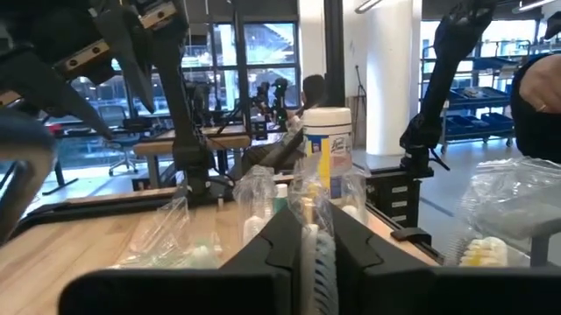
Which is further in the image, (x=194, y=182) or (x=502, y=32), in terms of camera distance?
(x=502, y=32)

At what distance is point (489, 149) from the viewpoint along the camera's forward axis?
16.088 feet

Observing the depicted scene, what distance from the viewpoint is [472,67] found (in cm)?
487.2

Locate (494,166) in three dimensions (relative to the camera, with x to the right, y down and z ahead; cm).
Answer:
(8.2, 0.2, 10.8)

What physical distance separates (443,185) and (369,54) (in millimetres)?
2256

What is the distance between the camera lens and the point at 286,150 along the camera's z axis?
2.329 ft

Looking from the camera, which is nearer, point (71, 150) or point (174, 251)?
point (174, 251)

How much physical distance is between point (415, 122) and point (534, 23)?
585.5 cm

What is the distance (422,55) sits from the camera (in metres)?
4.665

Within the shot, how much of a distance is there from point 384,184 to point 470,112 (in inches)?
200.07

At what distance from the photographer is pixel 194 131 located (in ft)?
2.092

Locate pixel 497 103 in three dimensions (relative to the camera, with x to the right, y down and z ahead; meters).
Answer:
(3.674, -0.968, 4.793)

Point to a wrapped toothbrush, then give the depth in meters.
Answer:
(313, 249), 0.076 meters

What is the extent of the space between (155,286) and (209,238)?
51.9 centimetres

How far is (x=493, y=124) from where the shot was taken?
4.804m

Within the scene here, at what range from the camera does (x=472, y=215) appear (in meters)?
0.106

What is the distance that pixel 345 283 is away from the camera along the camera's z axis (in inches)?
2.68

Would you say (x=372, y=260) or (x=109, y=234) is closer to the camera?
(x=372, y=260)
